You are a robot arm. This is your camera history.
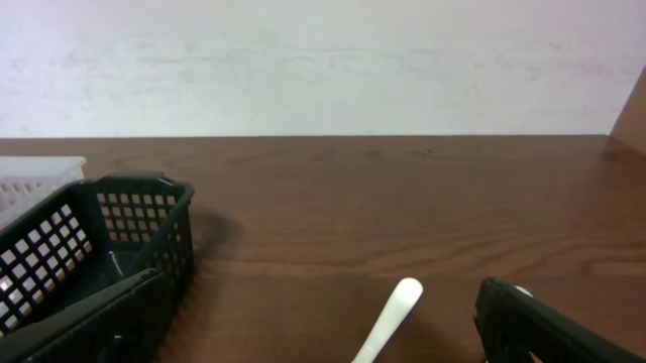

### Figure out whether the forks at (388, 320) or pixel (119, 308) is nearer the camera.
pixel (119, 308)

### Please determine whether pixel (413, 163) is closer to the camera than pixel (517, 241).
no

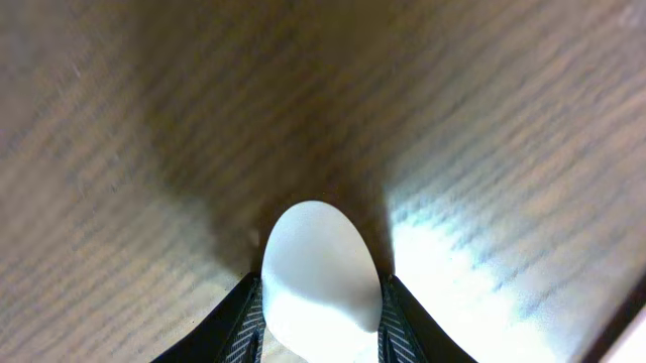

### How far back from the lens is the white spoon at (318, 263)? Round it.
3 inches

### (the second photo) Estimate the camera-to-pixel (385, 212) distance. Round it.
3 inches

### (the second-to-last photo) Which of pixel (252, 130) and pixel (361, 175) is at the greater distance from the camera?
pixel (252, 130)

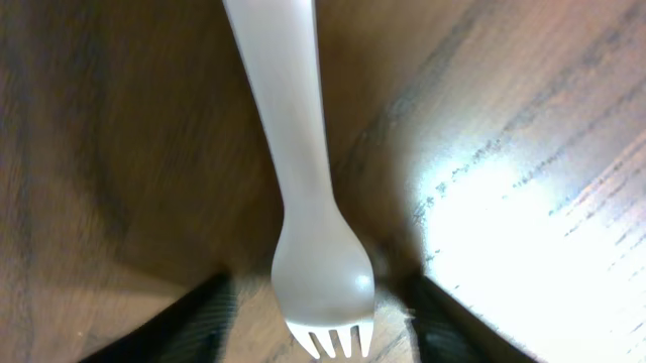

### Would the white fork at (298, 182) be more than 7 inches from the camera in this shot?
no

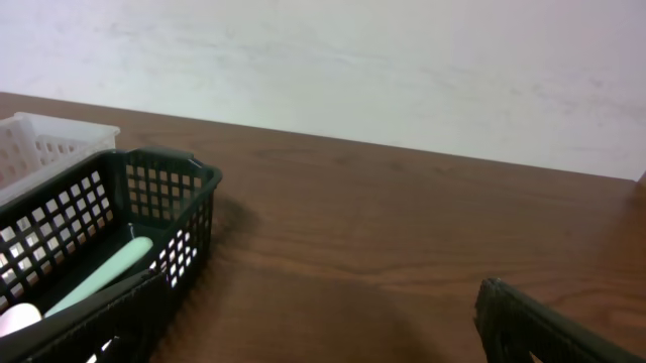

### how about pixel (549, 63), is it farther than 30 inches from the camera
no

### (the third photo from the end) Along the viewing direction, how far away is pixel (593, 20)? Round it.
3 inches

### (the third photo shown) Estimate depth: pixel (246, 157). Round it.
3 inches

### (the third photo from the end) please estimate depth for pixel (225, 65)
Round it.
3 inches

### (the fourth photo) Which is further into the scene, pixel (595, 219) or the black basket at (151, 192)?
pixel (595, 219)

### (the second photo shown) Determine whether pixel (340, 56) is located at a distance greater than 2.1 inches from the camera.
yes

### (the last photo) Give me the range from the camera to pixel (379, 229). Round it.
16 inches

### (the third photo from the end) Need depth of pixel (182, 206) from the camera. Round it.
3 inches

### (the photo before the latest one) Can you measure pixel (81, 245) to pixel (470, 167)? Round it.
4 inches

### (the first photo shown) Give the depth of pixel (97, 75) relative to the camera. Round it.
22 inches

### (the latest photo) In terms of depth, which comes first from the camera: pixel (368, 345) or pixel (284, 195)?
pixel (368, 345)

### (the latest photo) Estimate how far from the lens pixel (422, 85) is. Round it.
22 inches

